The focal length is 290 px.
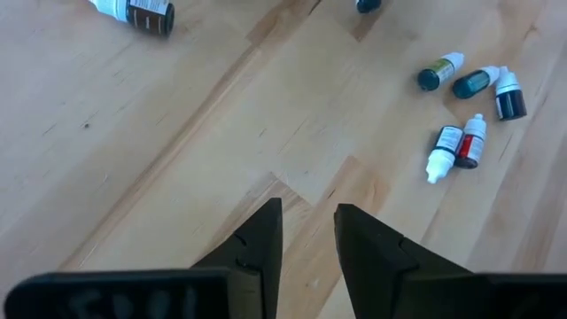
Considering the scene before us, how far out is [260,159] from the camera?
191 millimetres

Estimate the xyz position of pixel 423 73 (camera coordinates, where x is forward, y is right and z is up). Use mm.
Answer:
(231, 112, 72)

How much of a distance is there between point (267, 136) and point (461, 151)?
0.502 ft

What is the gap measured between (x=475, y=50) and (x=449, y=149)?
4.58 inches

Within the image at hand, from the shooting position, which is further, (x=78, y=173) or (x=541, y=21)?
(x=541, y=21)

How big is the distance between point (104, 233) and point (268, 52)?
0.155 metres

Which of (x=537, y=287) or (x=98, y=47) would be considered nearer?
(x=537, y=287)

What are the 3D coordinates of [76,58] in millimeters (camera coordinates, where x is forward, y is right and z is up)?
(167, -123, 61)

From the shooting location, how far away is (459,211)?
0.767 ft

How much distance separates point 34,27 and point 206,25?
0.097 m

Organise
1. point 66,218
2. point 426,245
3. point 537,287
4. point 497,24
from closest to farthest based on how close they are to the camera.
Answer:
point 537,287
point 66,218
point 426,245
point 497,24

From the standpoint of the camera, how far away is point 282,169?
195 millimetres

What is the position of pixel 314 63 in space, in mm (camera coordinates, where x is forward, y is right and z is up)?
(213, 21, 74)

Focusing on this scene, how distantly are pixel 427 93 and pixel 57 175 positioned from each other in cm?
26.8

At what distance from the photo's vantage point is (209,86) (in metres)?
0.188

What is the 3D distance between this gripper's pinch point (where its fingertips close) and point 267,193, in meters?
0.083

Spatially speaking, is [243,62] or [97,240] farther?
[243,62]

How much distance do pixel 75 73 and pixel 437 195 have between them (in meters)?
0.265

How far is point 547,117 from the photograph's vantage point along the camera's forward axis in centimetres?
28.2

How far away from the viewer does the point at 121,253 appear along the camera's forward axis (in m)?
0.161

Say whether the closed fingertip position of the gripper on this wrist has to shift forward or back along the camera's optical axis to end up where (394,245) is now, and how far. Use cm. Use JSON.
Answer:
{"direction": "back", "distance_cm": 3.9}

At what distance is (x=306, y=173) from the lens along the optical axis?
19.9 cm

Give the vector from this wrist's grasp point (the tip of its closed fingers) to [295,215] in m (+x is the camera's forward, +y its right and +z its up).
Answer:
(0.084, -0.004, -0.017)

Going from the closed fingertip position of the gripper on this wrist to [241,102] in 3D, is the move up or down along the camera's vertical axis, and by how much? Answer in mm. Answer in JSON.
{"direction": "up", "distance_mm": 59}

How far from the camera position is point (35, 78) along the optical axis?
6.29 inches

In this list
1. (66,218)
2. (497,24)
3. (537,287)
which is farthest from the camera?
(497,24)

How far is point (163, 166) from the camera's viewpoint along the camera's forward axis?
0.173 m
